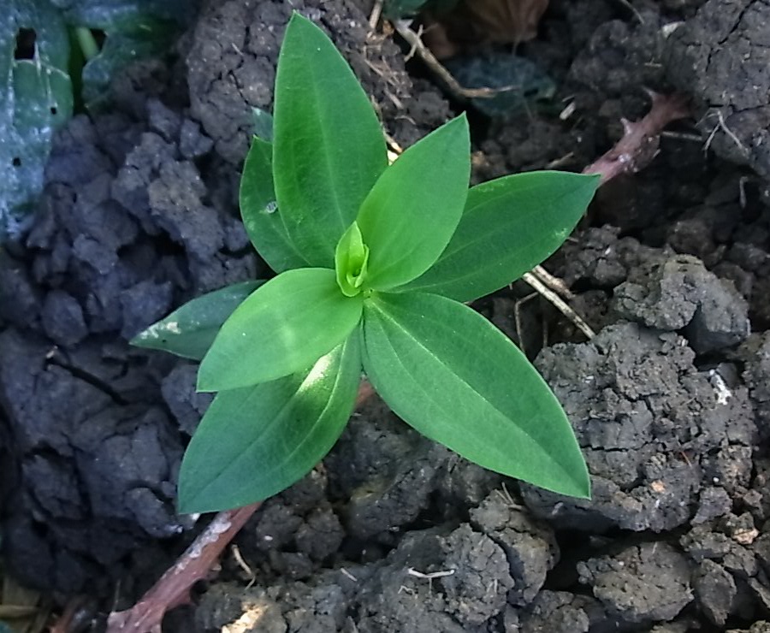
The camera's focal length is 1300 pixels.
Guess how far the green leaf @ 321,141 is from the lens.
Maybe 9.8 inches.
Length of the straight line joining the plant rosette @ 369,298 and the pinkish brown stem @ 640,138?
Roughly 3.4 inches.
Report the depth value at the plant rosette.
Roughly 9.9 inches.
Check if the pinkish brown stem @ 640,138 is closer to camera than the central leaf bud. (yes/no)
No
How far off is the spot at pixel 689,367 from whoever took this picture?
The depth is 10.9 inches.
Ranking the dry twig @ 440,67 and the spot at pixel 270,394 by distance from the camera, which comes out farther?
The dry twig @ 440,67 is the farther one.
what is distance of the spot at pixel 571,387 to the camera
10.8 inches.
